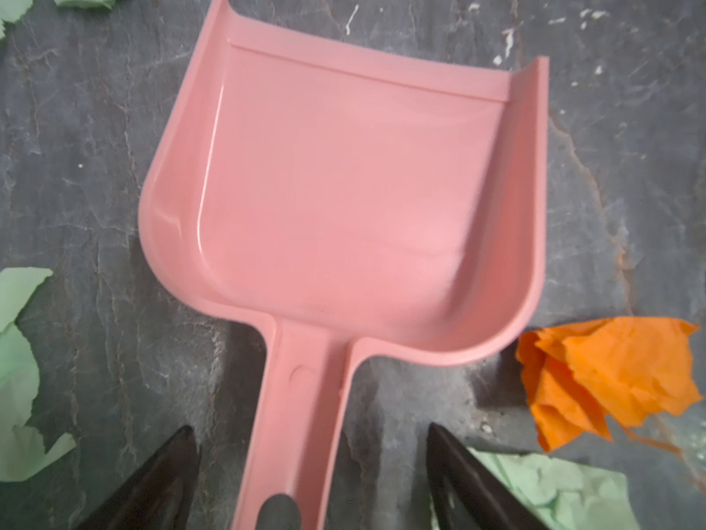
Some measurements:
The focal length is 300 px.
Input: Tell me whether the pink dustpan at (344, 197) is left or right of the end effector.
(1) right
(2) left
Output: 1
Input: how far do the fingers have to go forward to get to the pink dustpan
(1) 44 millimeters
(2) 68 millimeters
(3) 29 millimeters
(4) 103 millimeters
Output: 2
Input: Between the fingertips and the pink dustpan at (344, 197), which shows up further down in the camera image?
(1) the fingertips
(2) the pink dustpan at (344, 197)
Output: 1
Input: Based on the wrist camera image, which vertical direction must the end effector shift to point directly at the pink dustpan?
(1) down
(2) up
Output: 2
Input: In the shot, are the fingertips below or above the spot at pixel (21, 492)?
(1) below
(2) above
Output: 2
